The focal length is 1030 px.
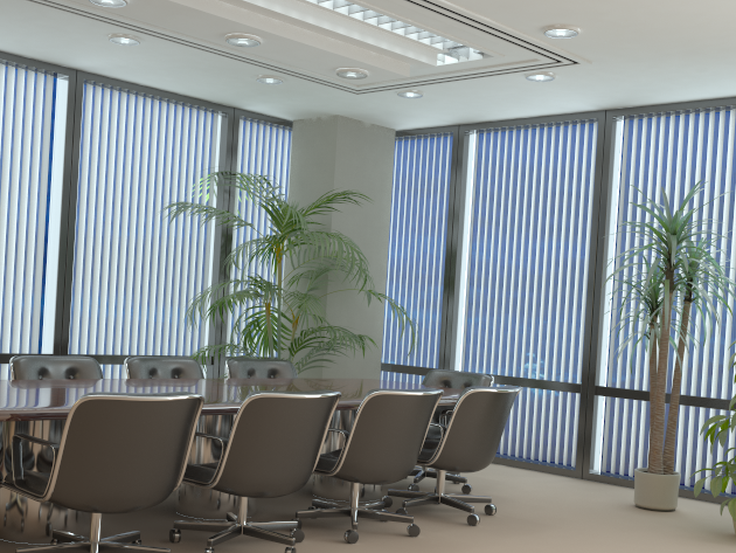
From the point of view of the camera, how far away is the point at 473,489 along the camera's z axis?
7.61 m

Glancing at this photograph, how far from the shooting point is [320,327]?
836cm

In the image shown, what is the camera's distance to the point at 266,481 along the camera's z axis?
502 centimetres

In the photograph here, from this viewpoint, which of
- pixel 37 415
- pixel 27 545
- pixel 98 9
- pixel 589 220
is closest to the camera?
pixel 37 415

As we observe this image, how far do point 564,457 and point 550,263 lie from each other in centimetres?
167

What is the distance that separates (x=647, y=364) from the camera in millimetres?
8220

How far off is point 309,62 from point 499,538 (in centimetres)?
323

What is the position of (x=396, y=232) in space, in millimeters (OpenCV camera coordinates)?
(282, -434, 10221)

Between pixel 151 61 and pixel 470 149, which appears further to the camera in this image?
pixel 470 149

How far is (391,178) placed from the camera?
32.9ft

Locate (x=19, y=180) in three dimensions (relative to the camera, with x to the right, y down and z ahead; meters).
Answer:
(-2.71, -0.74, 8.04)

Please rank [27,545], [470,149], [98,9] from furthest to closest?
[470,149], [98,9], [27,545]

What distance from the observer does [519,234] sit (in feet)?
30.3

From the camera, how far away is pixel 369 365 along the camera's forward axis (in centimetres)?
984

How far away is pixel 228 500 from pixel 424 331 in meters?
4.22

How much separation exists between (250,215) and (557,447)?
139 inches

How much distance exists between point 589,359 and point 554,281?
0.82 metres

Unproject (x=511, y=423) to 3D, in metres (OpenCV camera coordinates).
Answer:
(1.27, 1.31, 9.09)

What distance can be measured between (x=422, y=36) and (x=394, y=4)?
2.51 ft

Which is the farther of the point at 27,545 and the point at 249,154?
the point at 249,154

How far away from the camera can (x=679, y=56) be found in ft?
22.2

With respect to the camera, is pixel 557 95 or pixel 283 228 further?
pixel 283 228

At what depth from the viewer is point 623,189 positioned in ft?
27.9
